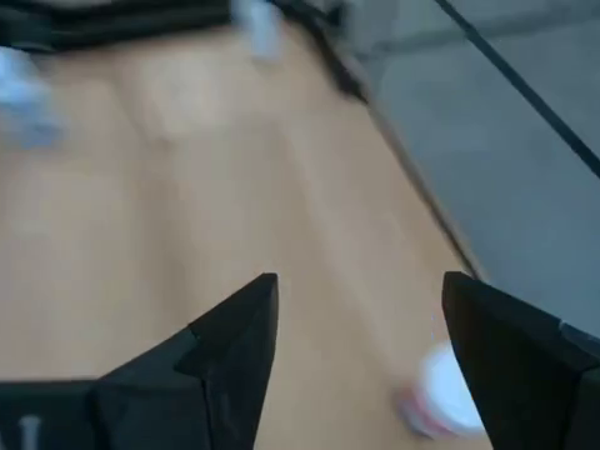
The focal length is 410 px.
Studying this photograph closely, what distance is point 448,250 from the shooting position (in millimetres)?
302

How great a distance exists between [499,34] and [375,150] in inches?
79.88

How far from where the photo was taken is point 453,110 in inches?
64.49

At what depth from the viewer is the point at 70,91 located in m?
0.469

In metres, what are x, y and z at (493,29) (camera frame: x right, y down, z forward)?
(0.979, -0.992, 1.945)

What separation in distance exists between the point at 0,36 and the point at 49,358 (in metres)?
0.377

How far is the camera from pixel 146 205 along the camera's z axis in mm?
386

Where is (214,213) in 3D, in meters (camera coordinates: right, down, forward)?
(-0.067, -0.010, 0.324)

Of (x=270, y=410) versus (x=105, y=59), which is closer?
(x=270, y=410)

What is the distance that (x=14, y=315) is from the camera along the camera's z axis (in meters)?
0.330

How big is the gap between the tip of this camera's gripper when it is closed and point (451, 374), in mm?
130

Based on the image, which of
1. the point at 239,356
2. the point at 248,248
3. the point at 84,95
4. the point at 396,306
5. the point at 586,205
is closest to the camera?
the point at 239,356

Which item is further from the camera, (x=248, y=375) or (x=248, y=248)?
(x=248, y=248)

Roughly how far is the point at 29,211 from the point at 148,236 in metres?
0.115

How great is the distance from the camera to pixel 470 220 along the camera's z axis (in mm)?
1346

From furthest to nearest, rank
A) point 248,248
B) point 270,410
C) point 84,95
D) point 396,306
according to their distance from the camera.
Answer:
point 84,95
point 248,248
point 396,306
point 270,410

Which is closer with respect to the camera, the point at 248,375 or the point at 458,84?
the point at 248,375

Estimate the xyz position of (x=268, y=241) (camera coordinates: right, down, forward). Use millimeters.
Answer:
(-24, 13, 310)

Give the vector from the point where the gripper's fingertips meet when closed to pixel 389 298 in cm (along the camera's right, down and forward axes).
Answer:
(4.6, 3.4, 17.6)

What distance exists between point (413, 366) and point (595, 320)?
1238 mm

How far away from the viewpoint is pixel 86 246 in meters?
0.363

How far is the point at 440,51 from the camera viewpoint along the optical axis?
1.851m

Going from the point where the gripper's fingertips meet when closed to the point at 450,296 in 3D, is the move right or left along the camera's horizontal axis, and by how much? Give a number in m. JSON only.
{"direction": "right", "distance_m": 0.022}

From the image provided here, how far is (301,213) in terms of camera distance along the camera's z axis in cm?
32.4

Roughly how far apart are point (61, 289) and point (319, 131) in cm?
25.6

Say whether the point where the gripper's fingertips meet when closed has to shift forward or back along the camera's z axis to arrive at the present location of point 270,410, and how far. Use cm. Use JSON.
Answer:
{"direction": "forward", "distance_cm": 14.1}

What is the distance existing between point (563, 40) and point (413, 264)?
2.248 meters
